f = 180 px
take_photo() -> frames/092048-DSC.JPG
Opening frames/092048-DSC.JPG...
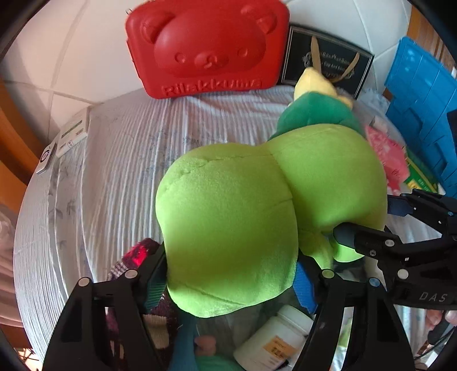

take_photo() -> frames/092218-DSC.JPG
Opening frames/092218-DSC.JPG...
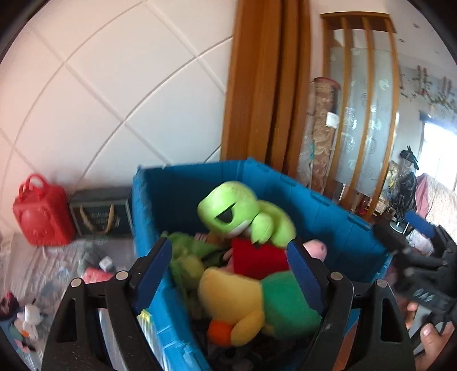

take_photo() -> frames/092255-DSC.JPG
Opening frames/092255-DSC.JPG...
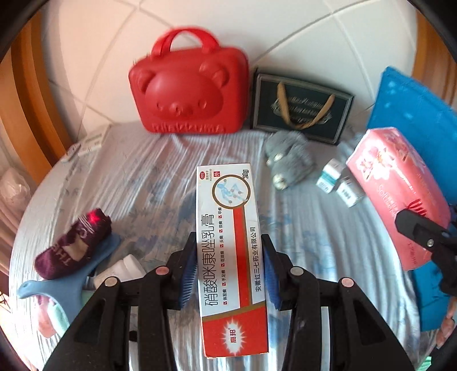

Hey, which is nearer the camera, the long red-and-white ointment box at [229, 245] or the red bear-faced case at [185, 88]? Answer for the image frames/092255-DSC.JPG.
The long red-and-white ointment box.

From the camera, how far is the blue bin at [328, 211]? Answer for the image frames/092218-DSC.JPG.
That's 0.364 m.

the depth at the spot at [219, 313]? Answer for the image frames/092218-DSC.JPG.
Roughly 0.167 m.

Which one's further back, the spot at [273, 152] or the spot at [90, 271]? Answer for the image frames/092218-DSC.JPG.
The more distant is the spot at [273, 152].

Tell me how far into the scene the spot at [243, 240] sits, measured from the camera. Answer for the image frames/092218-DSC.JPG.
0.303 m from the camera.

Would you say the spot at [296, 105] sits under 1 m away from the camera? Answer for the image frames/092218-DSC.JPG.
Yes

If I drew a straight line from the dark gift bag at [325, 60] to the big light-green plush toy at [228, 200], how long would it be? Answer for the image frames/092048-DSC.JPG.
My estimate is 0.439 m.

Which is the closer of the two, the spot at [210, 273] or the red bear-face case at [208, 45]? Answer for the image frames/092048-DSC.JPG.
The spot at [210, 273], I think.

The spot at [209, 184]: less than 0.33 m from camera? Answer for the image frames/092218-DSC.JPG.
No

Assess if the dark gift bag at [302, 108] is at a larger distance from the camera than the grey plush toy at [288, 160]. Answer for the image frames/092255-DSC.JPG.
Yes

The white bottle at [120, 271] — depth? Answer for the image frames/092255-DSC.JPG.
Looks like 0.187 m.

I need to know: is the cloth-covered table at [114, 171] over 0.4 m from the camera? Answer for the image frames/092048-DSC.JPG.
No

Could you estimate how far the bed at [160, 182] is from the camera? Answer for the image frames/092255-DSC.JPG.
Somewhere near 0.344 m.

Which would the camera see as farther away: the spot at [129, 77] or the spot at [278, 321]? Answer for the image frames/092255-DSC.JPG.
The spot at [129, 77] is more distant.

